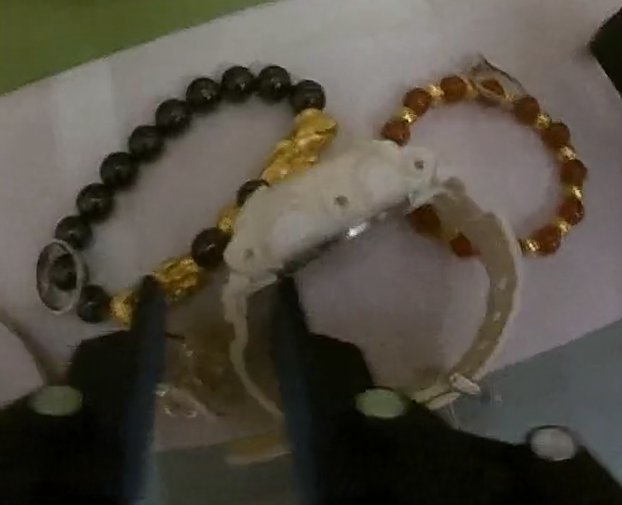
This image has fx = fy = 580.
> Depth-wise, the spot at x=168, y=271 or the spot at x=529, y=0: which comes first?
the spot at x=168, y=271
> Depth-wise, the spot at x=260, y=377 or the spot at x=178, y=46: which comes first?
the spot at x=260, y=377
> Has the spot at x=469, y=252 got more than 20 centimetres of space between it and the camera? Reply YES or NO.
NO
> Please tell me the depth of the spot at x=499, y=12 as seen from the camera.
about 16.2 centimetres
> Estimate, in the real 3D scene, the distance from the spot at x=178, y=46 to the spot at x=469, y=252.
about 9.3 centimetres
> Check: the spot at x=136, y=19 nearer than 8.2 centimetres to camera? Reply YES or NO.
NO
